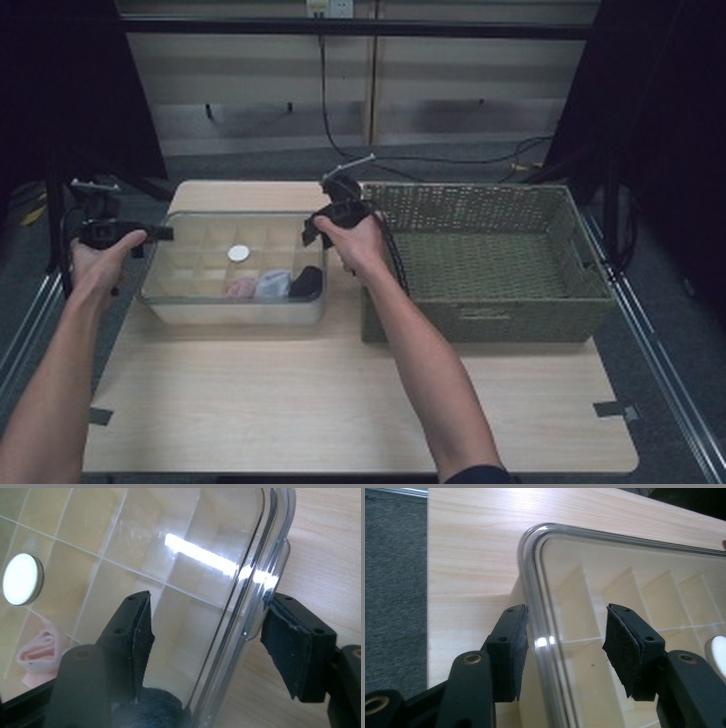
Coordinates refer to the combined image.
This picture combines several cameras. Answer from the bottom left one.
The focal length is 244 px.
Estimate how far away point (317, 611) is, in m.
0.16
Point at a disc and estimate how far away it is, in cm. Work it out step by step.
Pixel: (22, 579)
Edges: (22, 553), (22, 605)
Span in the image = 605 - 553 = 52 px
Physical span ~ 3.5 cm
Distance from the camera = focal length * physical span / span in the image = 244 * 3.5 / 52 = 16.4 cm
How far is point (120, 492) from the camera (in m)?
0.21
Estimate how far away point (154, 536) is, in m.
0.21
